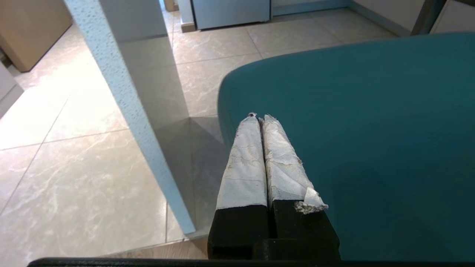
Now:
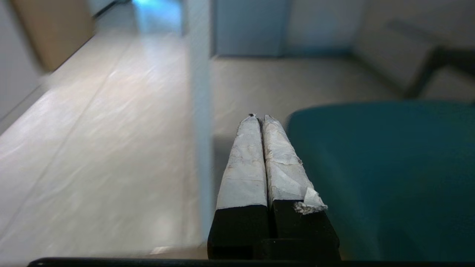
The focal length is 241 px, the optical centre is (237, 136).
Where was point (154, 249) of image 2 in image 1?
[137, 248]
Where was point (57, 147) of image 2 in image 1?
[35, 150]
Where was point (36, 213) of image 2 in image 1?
[14, 222]
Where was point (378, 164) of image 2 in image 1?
[326, 149]
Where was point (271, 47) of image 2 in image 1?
[257, 11]
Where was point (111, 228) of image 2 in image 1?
[90, 230]
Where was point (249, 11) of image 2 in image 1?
out of view
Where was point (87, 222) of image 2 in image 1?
[65, 226]
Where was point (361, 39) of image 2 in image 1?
out of view
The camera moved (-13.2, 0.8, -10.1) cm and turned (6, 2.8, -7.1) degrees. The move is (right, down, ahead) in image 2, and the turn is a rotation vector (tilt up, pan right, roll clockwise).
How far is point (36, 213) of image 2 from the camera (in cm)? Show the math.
Match in image 1: (14, 222)
Lens distortion: small
Without the rotation = (14, 222) rotated by (-6, -2.8, 7.1) degrees = (-30, 225)
Parallax in x = -30 - 36 = -66 px
Pixels from centre = -30 - 237 = -267 px
Depth = (focal length * move right - pixels from centre * move ahead) / parallax = (241 * (-13.2) - (-267) * (-10.1)) / (-66) = (-3181.2 - 2696.7) / (-66) = -5877.9 / (-66) = 89.1 cm
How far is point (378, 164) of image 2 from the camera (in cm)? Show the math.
Match in image 1: (326, 149)
Lens distortion: small
Without the rotation = (326, 149) rotated by (-6, -2.8, 7.1) degrees = (310, 184)
Parallax in x = 310 - 378 = -68 px
Pixels from centre = 310 - 237 = 73 px
Depth = (focal length * move right - pixels from centre * move ahead) / parallax = (241 * (-13.2) - 73 * (-10.1)) / (-68) = (-3181.2 - (-737.3)) / (-68) = -2443.9 / (-68) = 35.9 cm
